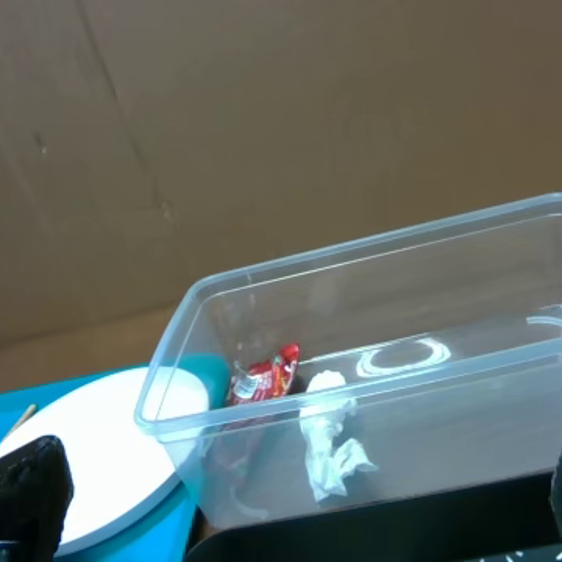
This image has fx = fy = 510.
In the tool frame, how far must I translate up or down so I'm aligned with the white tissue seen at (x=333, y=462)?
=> The gripper's vertical error to the white tissue seen at (x=333, y=462), expressed in its own frame, is 14.4 cm down.
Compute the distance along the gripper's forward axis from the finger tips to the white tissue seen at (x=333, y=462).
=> Moving straight along its axis, the tool tip reaches the level of the white tissue seen at (x=333, y=462) after 14.8 cm.
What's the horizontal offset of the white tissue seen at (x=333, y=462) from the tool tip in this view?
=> Relative to the jaws, the side-to-side position of the white tissue seen at (x=333, y=462) is 1.3 cm right.
